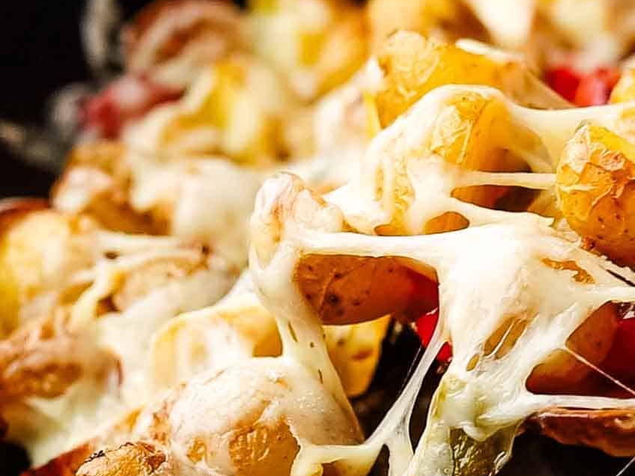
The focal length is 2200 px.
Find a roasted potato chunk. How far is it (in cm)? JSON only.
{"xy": [251, 420], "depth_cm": 30.9}
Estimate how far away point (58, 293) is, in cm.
37.7
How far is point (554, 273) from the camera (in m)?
0.292
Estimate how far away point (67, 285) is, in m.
0.377
